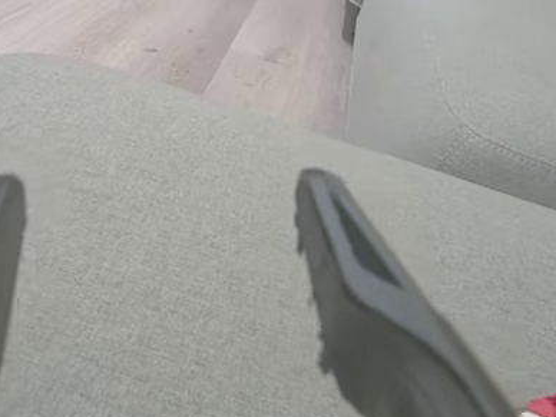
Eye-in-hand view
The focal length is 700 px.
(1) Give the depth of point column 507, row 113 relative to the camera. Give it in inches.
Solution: 29.2 inches
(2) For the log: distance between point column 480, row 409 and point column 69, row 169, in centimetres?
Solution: 32.3 centimetres
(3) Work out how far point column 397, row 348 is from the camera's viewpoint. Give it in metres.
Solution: 0.077 metres
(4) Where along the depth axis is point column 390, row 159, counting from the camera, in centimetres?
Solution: 51.7 centimetres
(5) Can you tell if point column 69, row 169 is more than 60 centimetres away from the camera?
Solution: no
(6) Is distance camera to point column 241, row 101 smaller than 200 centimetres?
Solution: yes
